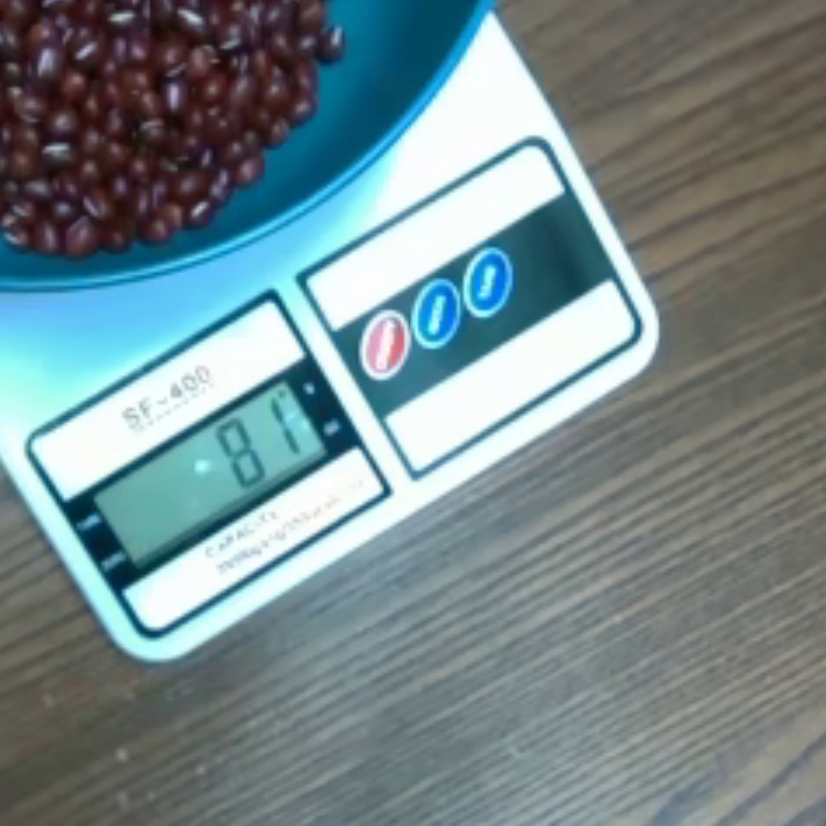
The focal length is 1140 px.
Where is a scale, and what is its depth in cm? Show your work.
Location: (238, 406)
Endpoints: (14, 483), (570, 150)
Span in pixels = sqrt((570 - 14)**2 + (483 - 150)**2) = 648 px
Physical span ~ 15.1 cm
Distance = focal length * physical span / span in pixels = 1140 * 15.1 / 648 = 26.6 cm
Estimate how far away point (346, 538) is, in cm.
26.9
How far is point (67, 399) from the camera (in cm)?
25.7
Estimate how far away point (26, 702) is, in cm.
27.8
